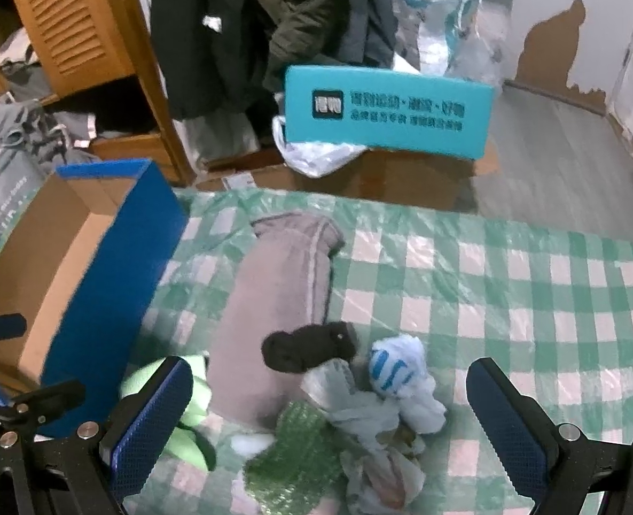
How do point (375, 191) and point (422, 252) compare, which is closer to the camera? -> Point (422, 252)
Estimate depth: point (57, 176). Measure in meters. -> Roughly 0.374 m
Quick sanity check: point (532, 67) more than 3 m out from the camera? Return a boolean. -> False
Point (549, 248) and point (186, 186): which is further from the camera? -> Point (186, 186)
Can you measure point (186, 186) to point (549, 248) in meters? -> Roughly 0.971 m
At what distance from the camera does point (379, 18) appear in meters? -> Roughly 0.407 m
